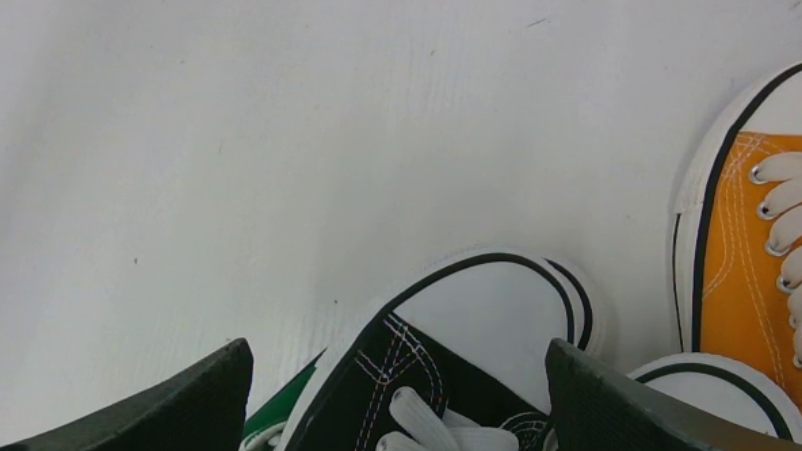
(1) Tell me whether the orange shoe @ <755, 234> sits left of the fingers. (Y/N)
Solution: N
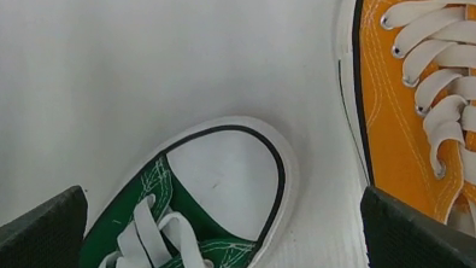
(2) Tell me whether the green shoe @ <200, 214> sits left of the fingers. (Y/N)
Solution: Y
